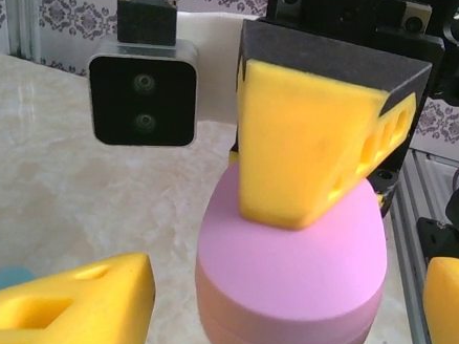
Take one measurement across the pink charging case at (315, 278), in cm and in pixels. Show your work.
True size ≈ 3.7 cm
Opposite edges: (196, 263), (382, 287)
Size in pixels = √((382 - 196)² + (287 - 263)²) = 188 px
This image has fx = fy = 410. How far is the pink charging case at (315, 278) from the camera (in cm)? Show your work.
Depth = focal length × true size / size in pixels = 410 × 3.7 / 188 = 8.1 cm
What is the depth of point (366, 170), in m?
0.102
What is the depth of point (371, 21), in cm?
14.3
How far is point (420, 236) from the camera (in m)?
0.588
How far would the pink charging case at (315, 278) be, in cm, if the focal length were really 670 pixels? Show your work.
Depth = focal length × true size / size in pixels = 670 × 3.7 / 188 = 13.2 cm
